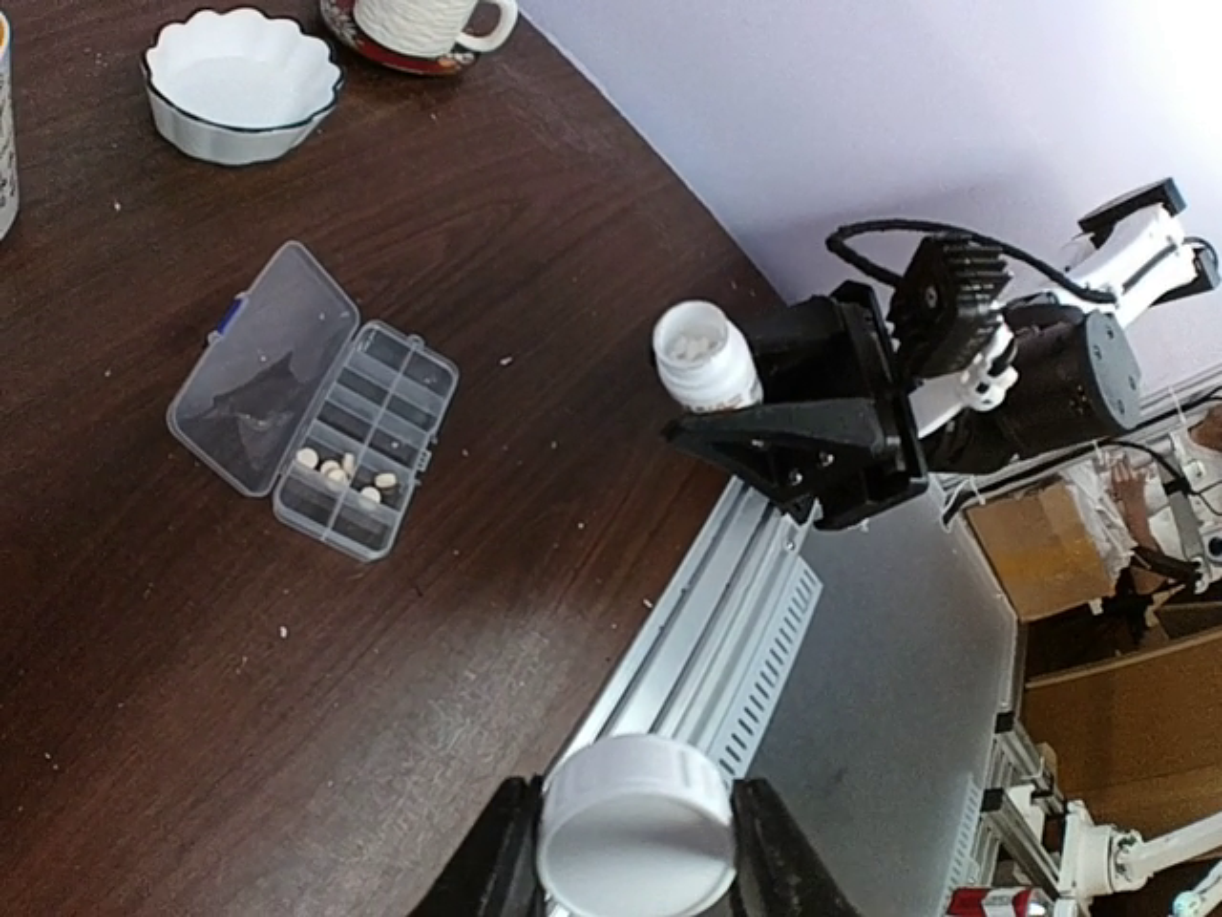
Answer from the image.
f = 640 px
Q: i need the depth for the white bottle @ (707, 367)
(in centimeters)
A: 20.9 centimeters
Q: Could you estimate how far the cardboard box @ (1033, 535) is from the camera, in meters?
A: 0.743 meters
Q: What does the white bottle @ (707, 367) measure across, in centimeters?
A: 3.3 centimeters
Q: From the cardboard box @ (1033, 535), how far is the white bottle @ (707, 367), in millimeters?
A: 751 millimeters
